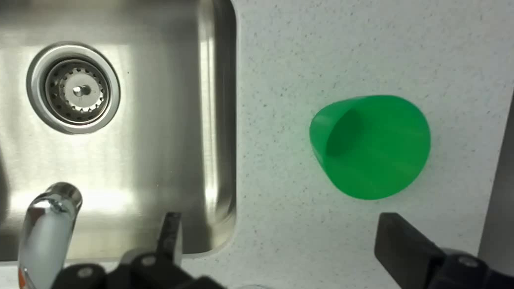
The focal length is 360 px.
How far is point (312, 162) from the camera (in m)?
0.346
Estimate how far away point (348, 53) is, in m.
0.317
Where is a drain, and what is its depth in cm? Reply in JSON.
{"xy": [73, 89], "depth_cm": 49.1}
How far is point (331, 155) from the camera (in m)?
0.326
